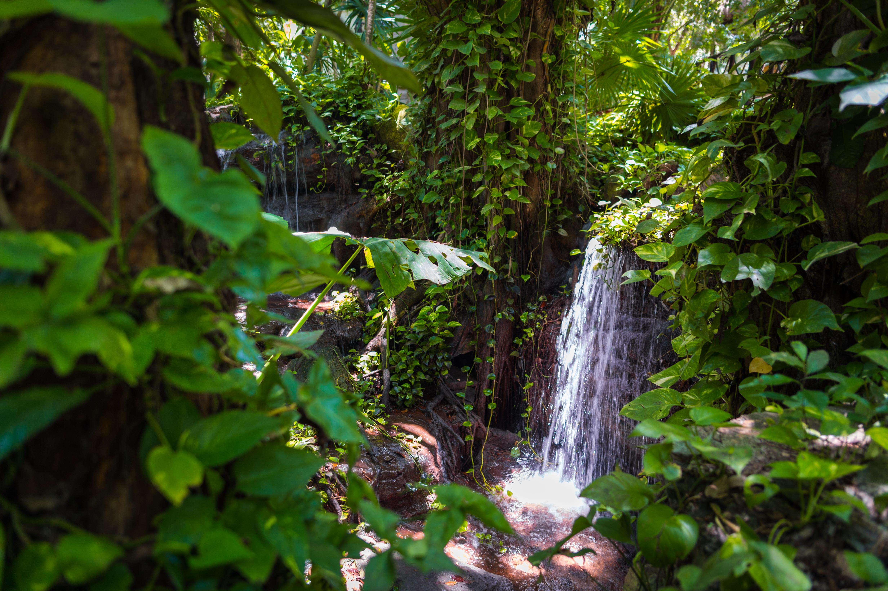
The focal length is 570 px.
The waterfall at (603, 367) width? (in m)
0.49m
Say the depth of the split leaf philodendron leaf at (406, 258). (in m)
1.74m
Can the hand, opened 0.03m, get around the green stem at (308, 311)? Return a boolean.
true
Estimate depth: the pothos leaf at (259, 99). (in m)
1.11m
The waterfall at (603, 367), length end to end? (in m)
1.20m
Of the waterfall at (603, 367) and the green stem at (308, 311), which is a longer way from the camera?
the waterfall
